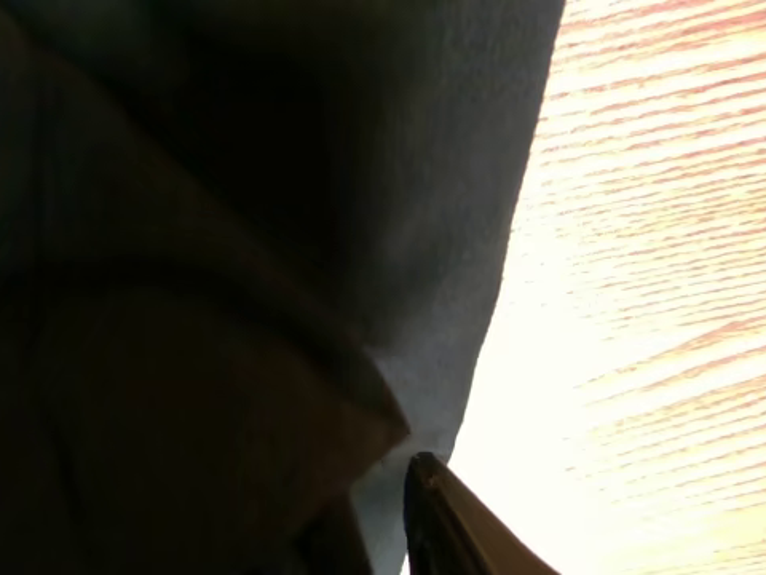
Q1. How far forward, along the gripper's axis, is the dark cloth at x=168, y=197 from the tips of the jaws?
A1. About 42 millimeters along the axis.

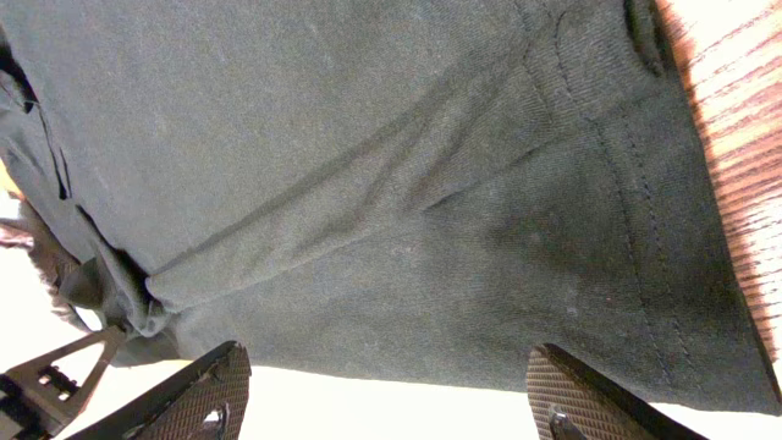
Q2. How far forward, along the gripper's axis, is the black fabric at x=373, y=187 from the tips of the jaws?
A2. About 72 millimeters along the axis.

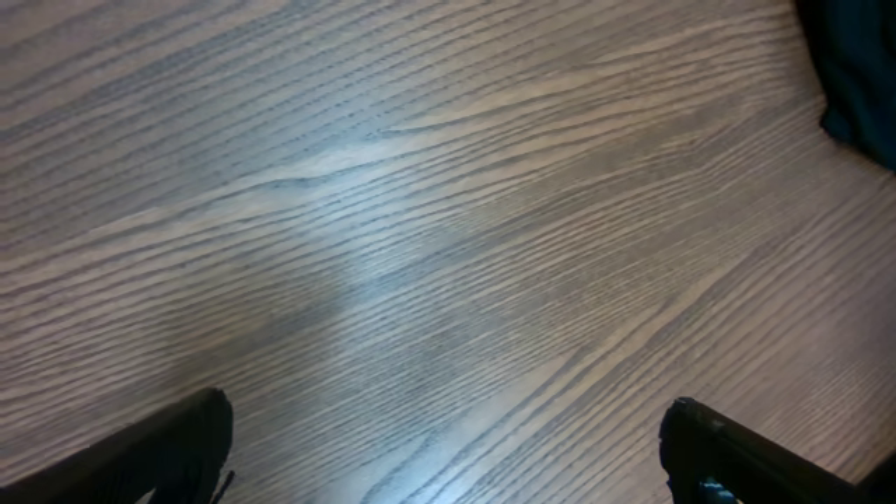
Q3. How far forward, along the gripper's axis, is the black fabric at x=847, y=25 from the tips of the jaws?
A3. About 301 millimeters along the axis.

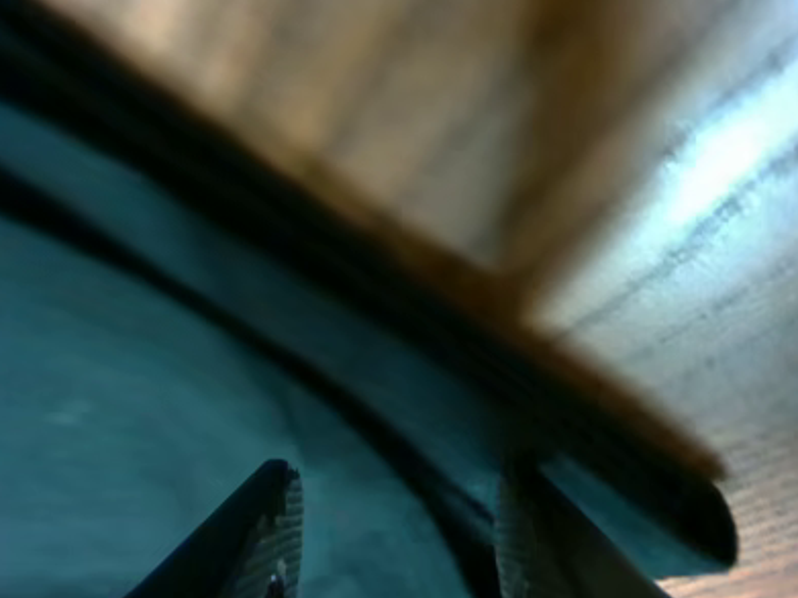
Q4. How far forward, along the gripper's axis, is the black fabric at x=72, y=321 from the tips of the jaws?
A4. About 13 millimeters along the axis.

